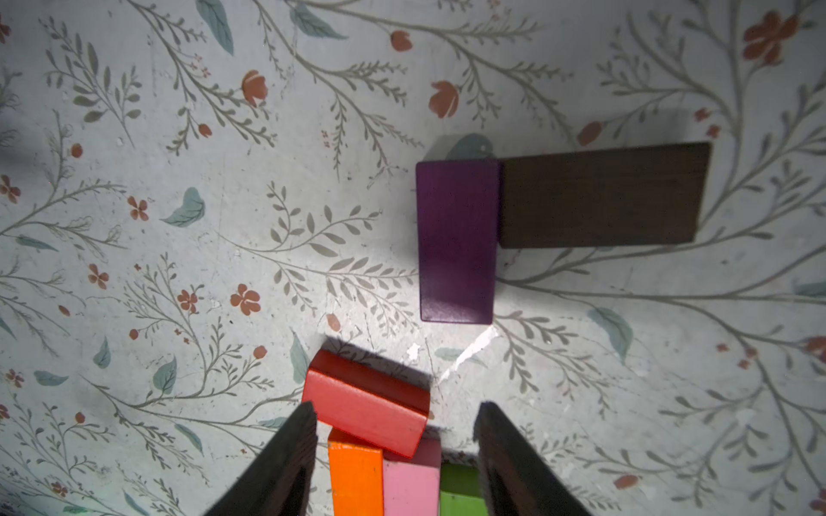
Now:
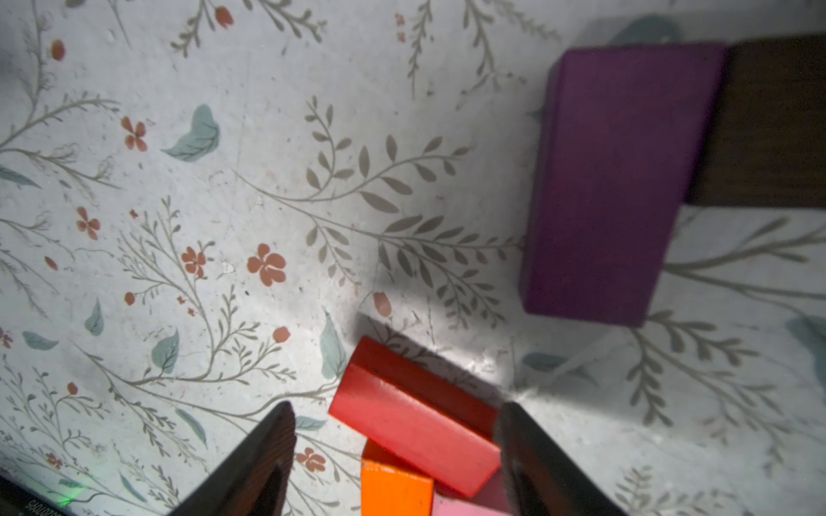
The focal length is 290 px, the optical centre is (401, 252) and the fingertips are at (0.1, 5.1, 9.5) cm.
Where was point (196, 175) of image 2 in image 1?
[187, 236]
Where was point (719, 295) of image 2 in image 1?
[546, 298]
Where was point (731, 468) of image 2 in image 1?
[580, 416]
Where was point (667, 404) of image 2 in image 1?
[532, 375]
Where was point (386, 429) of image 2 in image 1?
[343, 416]
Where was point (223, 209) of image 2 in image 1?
[209, 260]
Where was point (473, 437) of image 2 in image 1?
[406, 411]
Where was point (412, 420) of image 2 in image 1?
[360, 406]
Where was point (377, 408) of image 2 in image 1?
[335, 401]
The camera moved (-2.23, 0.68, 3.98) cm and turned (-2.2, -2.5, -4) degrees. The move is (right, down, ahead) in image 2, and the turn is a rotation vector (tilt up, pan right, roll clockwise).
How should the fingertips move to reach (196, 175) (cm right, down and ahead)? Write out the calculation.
Same point in image 1: (187, 236)
Lens distortion: small
With the camera's turn undone = (187, 236) rotated by (2.2, 2.5, 4) degrees = (207, 211)
Disparity in y = 211 - 175 = 36 px
Pixels from centre = 211 - 252 = -41 px
Depth = (focal length · move down - pixels from centre · move ahead) / disparity = (290 · 0.68 - (-41) · 3.98) / 36 = (197.2 - (-163.18)) / 36 = 360.38 / 36 = 10.0 cm
Right of the camera ≈ -7.1 cm
Down from the camera ≈ -2.5 cm
From the fingertips = (right, down, depth) - fingertips = (-7.1, -2.5, 10.0) - (0.1, 5.1, 9.5) = (-7.2, -7.6, 0.5) cm
Would closing now pinch that exact spot? no
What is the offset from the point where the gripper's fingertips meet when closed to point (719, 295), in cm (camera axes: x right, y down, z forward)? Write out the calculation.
Same point in image 1: (546, 298)
Lens distortion: small
With the camera's turn undone = (546, 298) rotated by (2.2, 2.5, 4) degrees = (558, 298)
Disparity in x = 558 - 719 = -161 px
Pixels from centre = 558 - 401 = 157 px
Depth = (focal length · move right - pixels from centre · move ahead) / disparity = (290 · (-2.23) - 157 · 3.98) / (-161) = (-646.7 - 624.86) / (-161) = -1271.56 / (-161) = 7.9 cm
Right of the camera = (x - centre x) · depth / focal length = (719 - 401) · 7.9 / 290 = 8.7 cm
Down from the camera = (y - centre y) · depth / focal length = (295 - 252) · 7.9 / 290 = 1.2 cm
From the fingertips = (right, down, depth) - fingertips = (8.7, 1.2, 7.9) - (0.1, 5.1, 9.5) = (8.6, -3.9, -1.6) cm
Would closing now pinch that exact spot? no
